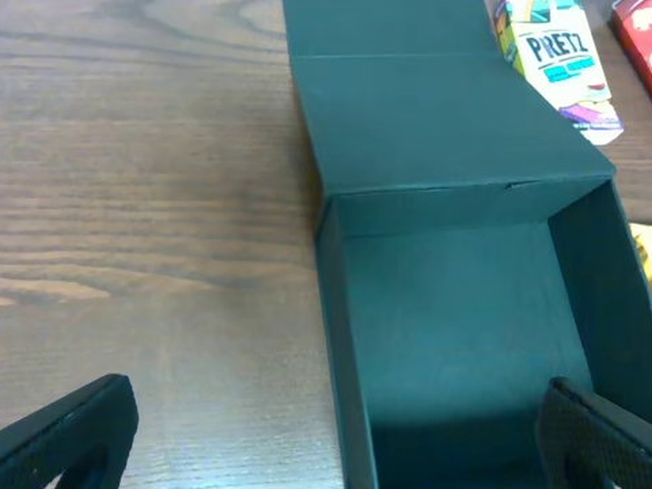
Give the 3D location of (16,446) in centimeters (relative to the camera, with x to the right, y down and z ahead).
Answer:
(-4.5, 2.9, 6.4)

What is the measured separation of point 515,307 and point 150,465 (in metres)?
0.280

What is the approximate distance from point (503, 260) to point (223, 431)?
243 mm

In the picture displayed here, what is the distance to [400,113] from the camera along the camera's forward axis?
0.328 meters

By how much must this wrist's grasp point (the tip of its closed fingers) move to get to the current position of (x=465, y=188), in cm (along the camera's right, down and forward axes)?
(8.8, -7.0, 18.5)

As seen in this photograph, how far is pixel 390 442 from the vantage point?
11.71 inches

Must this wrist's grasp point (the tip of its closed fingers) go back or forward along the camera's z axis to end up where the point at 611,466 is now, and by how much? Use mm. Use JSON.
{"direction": "back", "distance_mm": 25}

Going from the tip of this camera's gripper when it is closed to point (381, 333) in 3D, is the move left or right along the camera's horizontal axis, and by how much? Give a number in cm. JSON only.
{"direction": "right", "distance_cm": 3.9}

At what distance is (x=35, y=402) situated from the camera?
0.282m

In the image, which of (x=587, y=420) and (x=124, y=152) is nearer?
(x=587, y=420)

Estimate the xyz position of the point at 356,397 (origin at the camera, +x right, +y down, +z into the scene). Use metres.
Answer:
(0.017, 0.084, 0.241)

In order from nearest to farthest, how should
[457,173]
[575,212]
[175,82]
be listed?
1. [457,173]
2. [575,212]
3. [175,82]

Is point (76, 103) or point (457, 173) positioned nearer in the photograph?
point (457, 173)

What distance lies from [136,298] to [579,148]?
331mm

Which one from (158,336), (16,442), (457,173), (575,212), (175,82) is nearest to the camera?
(16,442)

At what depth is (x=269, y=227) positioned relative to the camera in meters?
0.336

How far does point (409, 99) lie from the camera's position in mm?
342

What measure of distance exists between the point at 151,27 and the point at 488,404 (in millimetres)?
408

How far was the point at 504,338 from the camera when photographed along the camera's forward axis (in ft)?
1.078

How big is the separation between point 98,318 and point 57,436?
0.257 meters

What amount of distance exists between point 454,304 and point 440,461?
0.359 ft

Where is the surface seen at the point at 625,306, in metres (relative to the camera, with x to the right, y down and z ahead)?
(0.202, 0.042, 0.291)

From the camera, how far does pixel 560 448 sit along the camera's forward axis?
0.281ft

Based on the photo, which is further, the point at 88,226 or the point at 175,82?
the point at 175,82

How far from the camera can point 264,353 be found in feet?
1.009

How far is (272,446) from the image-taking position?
0.953 ft

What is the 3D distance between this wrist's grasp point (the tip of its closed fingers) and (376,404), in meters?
0.225
